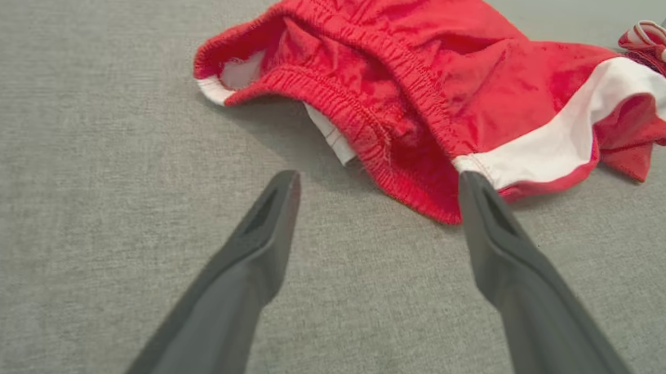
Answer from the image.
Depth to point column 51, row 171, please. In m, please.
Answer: ~0.185 metres
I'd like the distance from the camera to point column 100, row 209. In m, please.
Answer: ~0.178 metres
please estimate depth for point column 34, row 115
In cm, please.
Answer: ~20.3 centimetres
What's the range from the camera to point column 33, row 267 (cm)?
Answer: ~16.0 centimetres
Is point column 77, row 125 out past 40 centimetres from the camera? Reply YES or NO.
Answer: NO
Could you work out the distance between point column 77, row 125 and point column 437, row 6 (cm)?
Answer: ~20.0 centimetres
